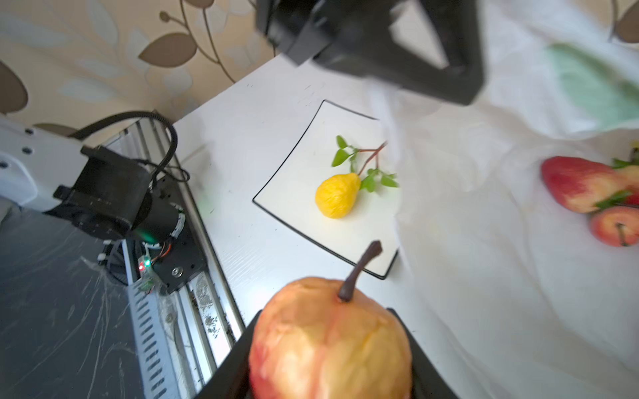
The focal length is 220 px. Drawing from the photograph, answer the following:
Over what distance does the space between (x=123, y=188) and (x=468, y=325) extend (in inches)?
16.18

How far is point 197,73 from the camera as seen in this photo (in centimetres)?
52.4

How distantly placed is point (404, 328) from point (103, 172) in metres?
0.32

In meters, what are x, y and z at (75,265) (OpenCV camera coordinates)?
(-0.414, 0.109, 0.369)

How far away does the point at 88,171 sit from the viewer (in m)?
0.23

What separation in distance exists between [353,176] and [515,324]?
9.02 inches

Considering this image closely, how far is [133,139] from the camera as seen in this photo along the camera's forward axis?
49.1 cm

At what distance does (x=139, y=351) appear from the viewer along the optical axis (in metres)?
0.29

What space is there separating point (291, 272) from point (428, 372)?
10.16 inches

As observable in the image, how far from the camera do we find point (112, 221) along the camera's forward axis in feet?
0.83

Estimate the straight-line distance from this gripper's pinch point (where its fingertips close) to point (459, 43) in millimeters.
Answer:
127

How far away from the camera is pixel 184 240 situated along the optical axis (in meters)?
0.34

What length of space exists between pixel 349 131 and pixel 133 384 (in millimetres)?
434

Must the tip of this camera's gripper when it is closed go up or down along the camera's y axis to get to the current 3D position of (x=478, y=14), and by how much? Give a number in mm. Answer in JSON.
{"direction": "up", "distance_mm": 120}

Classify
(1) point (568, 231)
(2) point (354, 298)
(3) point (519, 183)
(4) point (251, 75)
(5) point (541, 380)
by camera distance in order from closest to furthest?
1. (2) point (354, 298)
2. (5) point (541, 380)
3. (1) point (568, 231)
4. (3) point (519, 183)
5. (4) point (251, 75)

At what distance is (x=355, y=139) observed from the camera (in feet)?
1.21

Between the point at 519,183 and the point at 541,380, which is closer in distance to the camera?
the point at 541,380

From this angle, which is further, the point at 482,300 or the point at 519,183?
the point at 519,183

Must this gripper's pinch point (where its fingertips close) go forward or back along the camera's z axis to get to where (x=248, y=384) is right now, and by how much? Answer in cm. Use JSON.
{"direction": "back", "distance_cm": 2.4}

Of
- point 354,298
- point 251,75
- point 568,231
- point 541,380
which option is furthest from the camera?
point 251,75

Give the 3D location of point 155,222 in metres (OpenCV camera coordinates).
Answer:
(-0.241, 0.037, 0.315)

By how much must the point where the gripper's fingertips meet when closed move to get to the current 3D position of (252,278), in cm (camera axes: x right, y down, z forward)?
(-10.2, 5.9, 21.6)

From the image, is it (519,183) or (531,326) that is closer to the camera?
(531,326)

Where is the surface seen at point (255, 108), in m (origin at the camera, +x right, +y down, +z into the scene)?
(-0.148, -0.168, 0.466)

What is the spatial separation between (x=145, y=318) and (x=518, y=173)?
1.783ft

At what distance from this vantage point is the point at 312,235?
0.31 metres

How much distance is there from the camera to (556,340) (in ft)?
0.73
